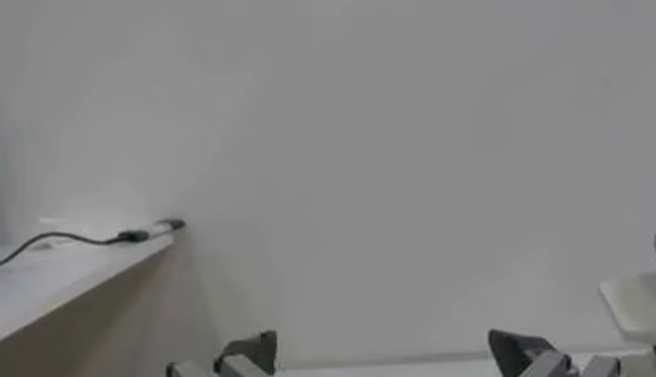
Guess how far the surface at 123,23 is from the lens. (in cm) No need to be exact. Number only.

70

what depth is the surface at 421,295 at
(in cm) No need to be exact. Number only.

67

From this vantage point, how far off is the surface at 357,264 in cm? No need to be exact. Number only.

68

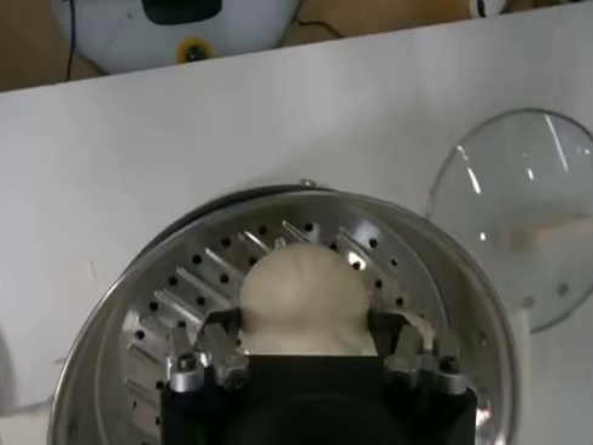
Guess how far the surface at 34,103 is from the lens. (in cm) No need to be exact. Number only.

38

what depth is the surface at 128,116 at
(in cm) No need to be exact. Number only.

40

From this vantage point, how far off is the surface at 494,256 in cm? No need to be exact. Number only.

51

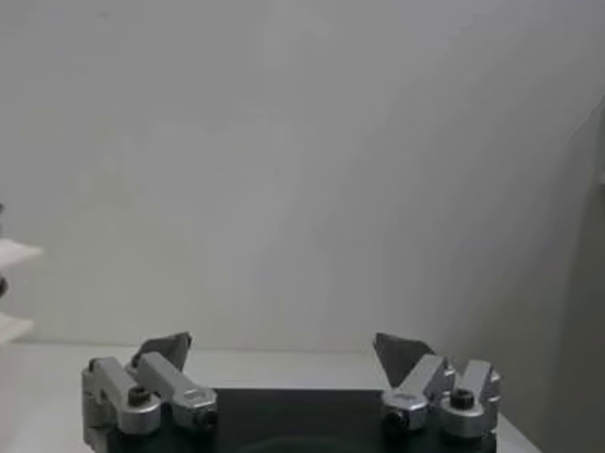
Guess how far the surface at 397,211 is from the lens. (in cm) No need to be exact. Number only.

71

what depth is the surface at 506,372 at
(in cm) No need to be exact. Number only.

76

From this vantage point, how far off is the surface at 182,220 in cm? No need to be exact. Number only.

67

